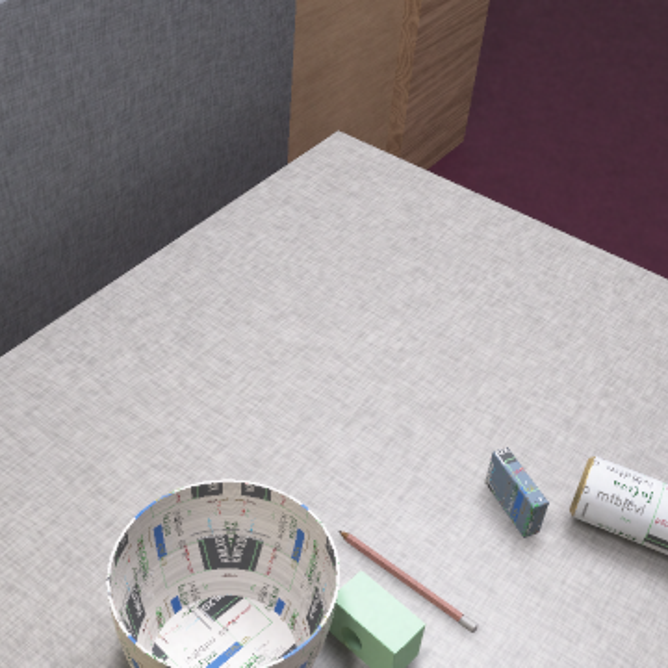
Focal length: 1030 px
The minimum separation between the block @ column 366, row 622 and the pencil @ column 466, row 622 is 35 mm.
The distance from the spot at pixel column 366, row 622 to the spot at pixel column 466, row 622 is 88 mm.
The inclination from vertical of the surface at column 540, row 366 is 90°.
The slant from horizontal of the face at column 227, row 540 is 79°.
